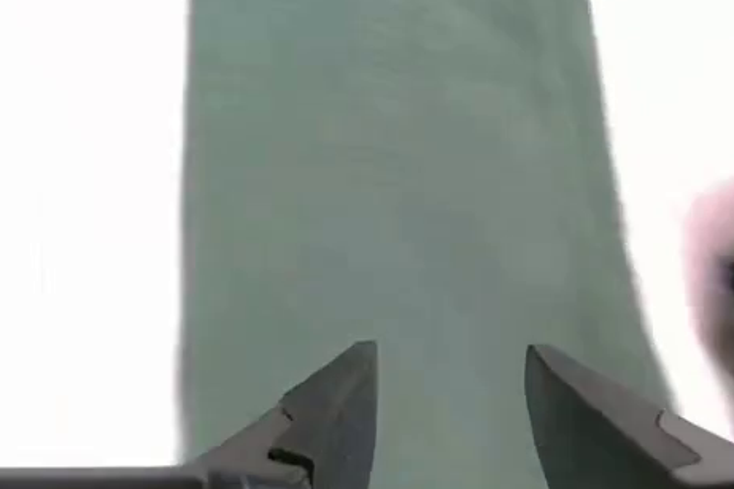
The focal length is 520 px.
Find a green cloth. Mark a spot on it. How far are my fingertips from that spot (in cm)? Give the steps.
Where the fingertips would meet: at (450, 364), depth ≈ 10.9 cm
Green cloth: at (401, 205), depth ≈ 22.0 cm
Forward = object depth − fingertip depth = 22.0 − 10.9 = 11.1 cm
Right of the fingertips ≈ -1.0 cm
Down from the fingertips ≈ -4.9 cm
Total distance = √(forward² + right² + down²) = √(11.1² + (-1.0)² + (-4.9)²) = 12.2 cm
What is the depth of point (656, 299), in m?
0.250
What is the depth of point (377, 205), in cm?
21.7
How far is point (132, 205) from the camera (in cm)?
18.9
